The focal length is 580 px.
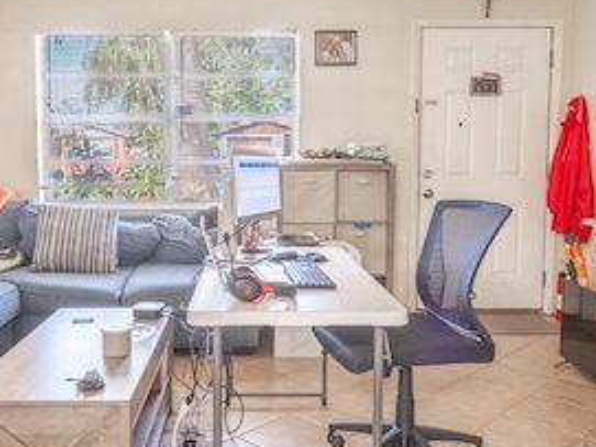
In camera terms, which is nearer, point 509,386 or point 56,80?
point 509,386

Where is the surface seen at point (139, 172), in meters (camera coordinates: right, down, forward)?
(-1.19, -0.38, 4.17)

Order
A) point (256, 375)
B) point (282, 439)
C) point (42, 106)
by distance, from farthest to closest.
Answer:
point (42, 106), point (256, 375), point (282, 439)

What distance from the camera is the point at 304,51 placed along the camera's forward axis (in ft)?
13.8

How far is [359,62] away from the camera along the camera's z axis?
14.0 ft

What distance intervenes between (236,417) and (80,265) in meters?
1.40

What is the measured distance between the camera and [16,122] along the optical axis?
13.0 ft

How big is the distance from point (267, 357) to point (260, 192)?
1230mm

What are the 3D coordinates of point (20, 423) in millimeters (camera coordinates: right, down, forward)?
(-812, 581, 1627)

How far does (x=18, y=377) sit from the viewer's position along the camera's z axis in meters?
1.78

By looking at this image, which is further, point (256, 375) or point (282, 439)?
point (256, 375)

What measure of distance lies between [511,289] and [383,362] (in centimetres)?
306

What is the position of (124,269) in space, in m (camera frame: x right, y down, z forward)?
(-1.10, 0.28, 3.53)

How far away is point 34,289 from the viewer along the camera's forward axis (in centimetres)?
310

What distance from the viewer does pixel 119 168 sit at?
4.15 meters

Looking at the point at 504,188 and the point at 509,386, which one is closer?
the point at 509,386

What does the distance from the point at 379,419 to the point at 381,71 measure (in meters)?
3.04

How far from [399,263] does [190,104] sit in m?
1.93

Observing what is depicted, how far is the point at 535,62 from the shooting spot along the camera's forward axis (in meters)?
4.40

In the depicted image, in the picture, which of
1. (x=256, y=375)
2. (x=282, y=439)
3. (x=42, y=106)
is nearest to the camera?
(x=282, y=439)

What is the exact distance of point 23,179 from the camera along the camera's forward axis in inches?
158

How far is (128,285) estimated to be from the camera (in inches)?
127

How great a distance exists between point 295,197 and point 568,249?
1.65 metres
